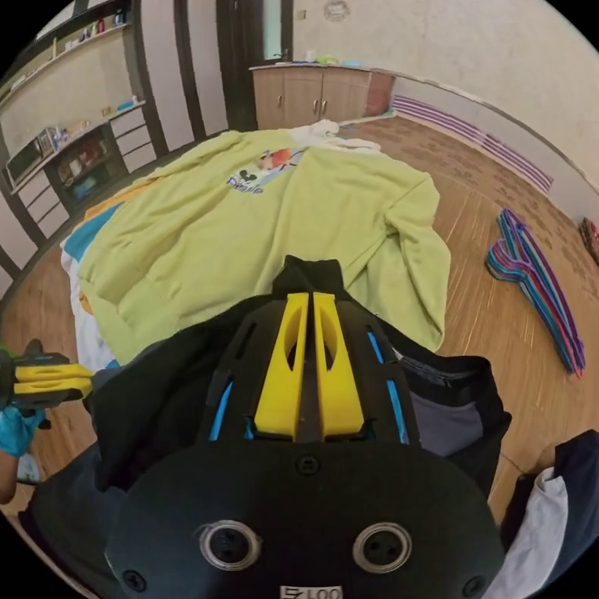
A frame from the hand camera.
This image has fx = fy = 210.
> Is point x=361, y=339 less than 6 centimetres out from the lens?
no
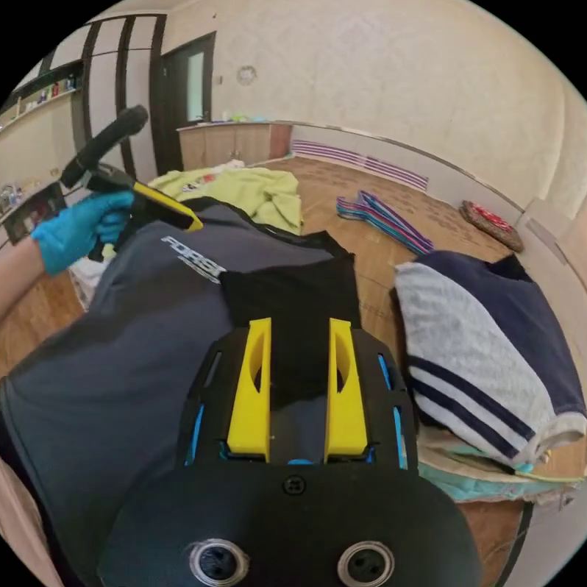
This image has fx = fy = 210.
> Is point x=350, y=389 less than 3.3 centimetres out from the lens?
no
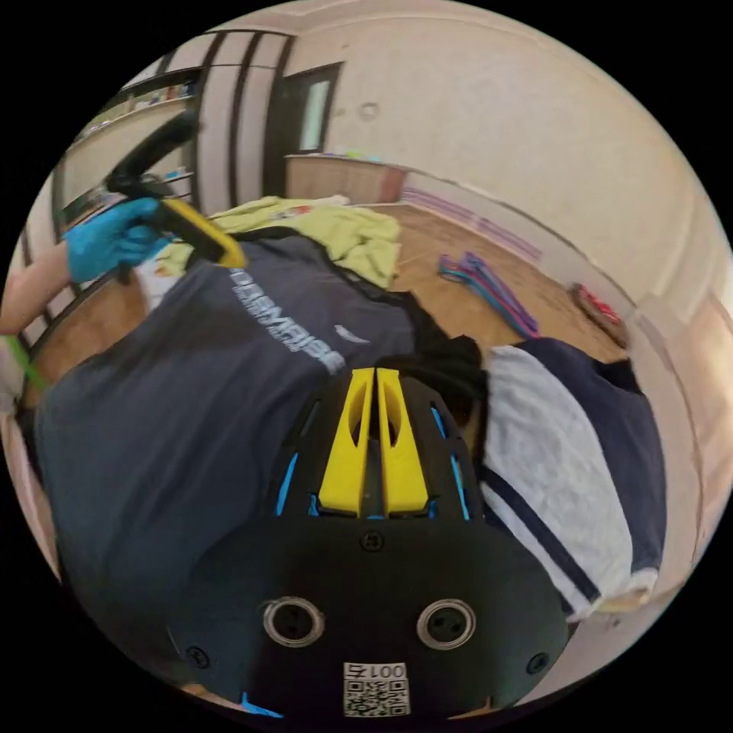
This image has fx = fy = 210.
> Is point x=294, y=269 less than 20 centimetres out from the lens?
no
